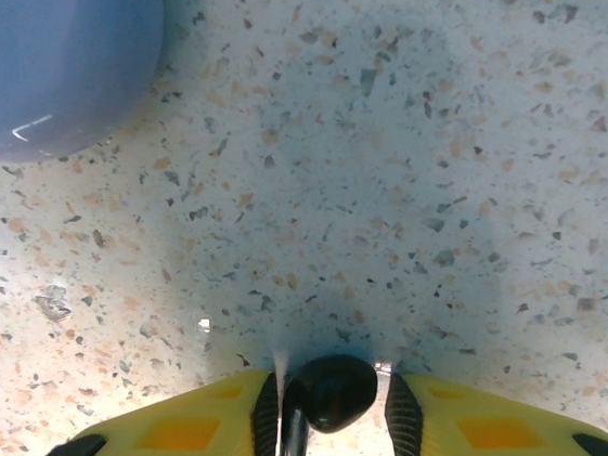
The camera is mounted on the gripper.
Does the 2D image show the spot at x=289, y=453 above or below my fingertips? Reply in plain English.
The spot at x=289, y=453 appears below the fingertips in the 2D image.
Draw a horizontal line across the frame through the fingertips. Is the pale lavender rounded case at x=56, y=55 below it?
No.
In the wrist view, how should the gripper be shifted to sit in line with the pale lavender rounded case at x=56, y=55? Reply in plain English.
The sideways and vertical offset from the gripper's axis to the pale lavender rounded case at x=56, y=55 is 3.9 cm to the left and 6.8 cm up.
